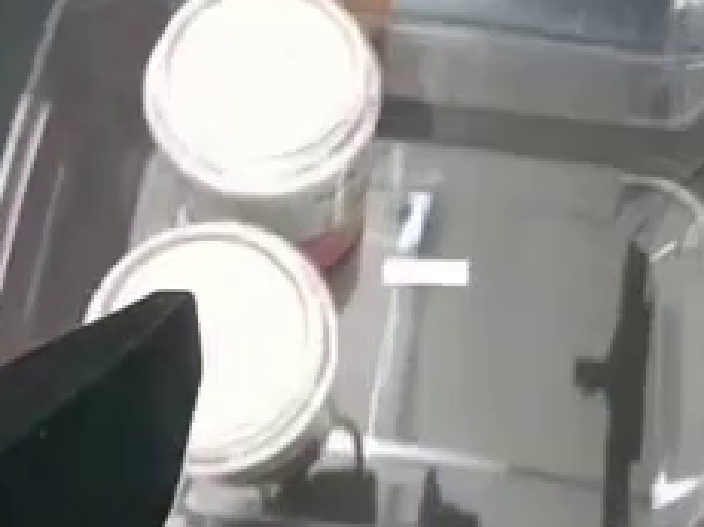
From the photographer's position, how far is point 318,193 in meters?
0.278

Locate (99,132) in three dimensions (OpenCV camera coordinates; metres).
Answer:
(-0.087, -0.046, 0.354)

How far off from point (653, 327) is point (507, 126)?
10.1 centimetres

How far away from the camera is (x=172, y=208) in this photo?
0.394 m

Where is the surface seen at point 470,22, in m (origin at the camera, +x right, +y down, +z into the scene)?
(0.052, -0.104, 0.417)

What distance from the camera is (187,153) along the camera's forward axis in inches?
10.45

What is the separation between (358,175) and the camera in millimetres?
299

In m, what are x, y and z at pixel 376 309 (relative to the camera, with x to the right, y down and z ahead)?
(0.010, 0.017, 0.385)

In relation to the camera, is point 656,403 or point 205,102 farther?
point 656,403

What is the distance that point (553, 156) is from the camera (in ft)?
1.314

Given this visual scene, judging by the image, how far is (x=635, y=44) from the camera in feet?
1.369

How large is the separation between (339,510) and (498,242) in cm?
11.7

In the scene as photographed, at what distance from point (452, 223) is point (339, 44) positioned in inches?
5.10

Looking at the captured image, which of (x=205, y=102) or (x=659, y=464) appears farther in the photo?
(x=659, y=464)

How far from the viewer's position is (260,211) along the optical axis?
0.920 ft

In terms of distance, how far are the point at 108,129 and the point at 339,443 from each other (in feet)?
0.461

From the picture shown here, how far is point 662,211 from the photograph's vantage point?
396mm

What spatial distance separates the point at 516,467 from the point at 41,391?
30.9 cm

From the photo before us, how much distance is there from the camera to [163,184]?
1.304 feet

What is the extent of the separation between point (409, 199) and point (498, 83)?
0.211ft

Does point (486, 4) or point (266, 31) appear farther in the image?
point (486, 4)
